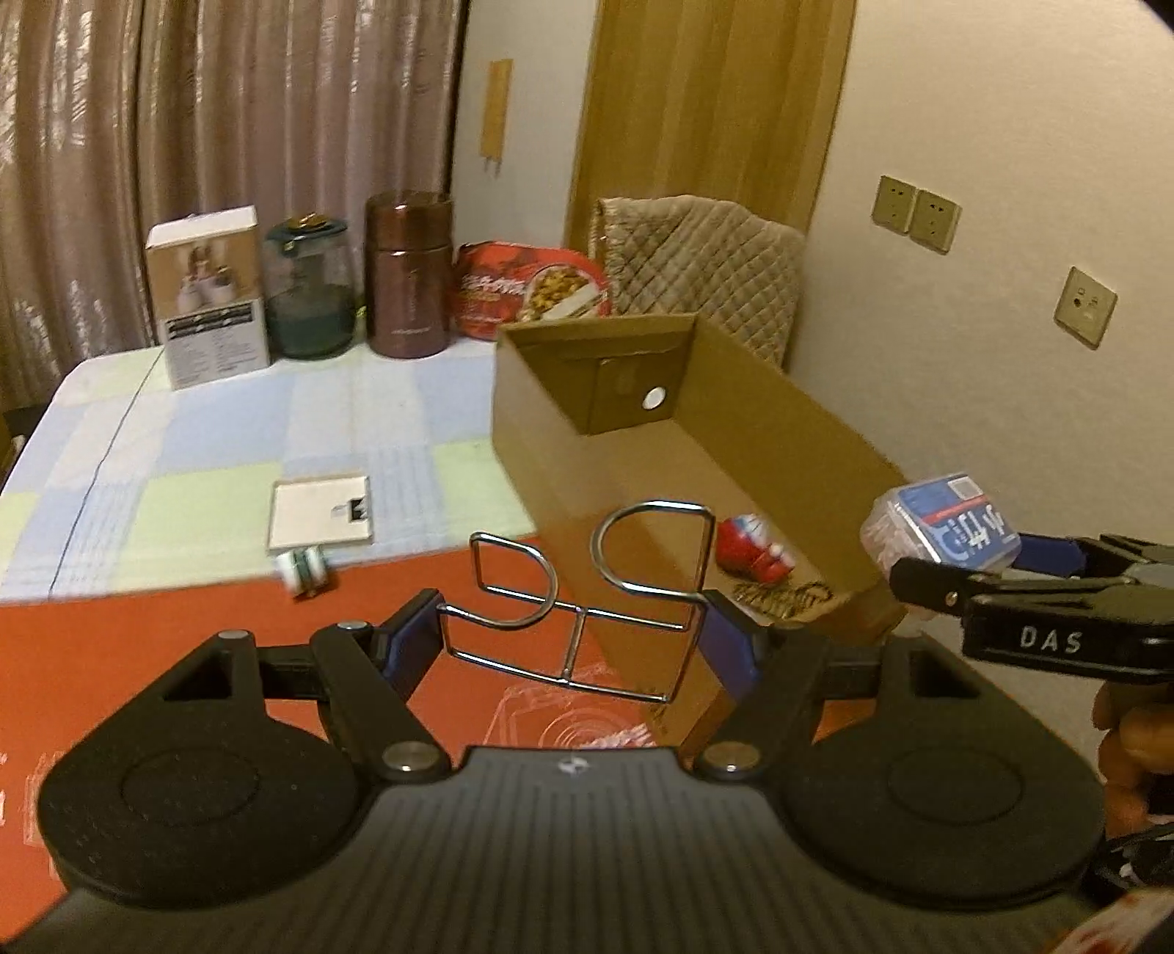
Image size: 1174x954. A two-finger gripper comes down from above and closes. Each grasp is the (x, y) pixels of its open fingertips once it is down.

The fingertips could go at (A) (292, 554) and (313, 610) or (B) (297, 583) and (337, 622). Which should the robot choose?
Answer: A

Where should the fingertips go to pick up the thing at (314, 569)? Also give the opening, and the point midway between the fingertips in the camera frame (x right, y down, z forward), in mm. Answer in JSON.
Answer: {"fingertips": [[274, 578], [340, 578]], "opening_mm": 52, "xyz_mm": [-193, 80, 361]}

